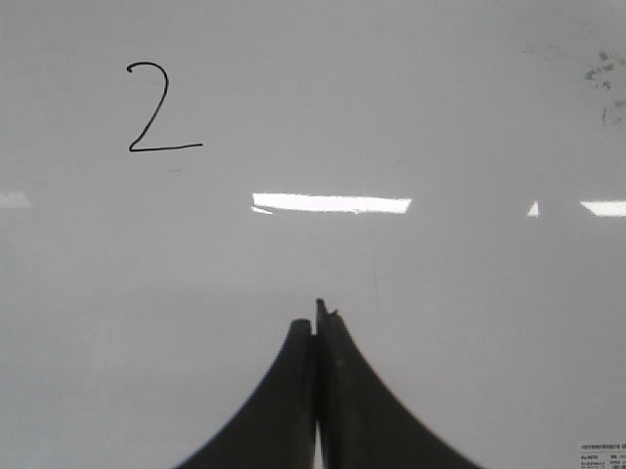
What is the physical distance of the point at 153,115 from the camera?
1.187ft

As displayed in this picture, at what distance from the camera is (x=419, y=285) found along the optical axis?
0.36m

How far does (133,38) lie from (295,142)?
0.472ft

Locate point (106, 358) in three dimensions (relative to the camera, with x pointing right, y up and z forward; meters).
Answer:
(-0.148, -0.098, 0.353)

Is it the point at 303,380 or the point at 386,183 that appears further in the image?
the point at 386,183

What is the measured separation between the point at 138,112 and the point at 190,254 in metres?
0.11

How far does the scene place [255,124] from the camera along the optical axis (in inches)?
14.32

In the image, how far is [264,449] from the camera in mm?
64

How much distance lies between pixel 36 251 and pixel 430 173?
0.30 m

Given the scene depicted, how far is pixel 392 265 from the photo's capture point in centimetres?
36.3

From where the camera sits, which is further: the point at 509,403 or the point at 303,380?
the point at 509,403

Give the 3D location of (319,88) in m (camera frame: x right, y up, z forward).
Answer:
(0.007, 0.102, 0.366)

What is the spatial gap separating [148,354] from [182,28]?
0.799 feet

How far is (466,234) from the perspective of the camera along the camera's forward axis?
0.36 meters

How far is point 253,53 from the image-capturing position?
36.6 centimetres

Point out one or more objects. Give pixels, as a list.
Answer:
- small label (602, 455)

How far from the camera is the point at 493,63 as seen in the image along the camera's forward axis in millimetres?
370
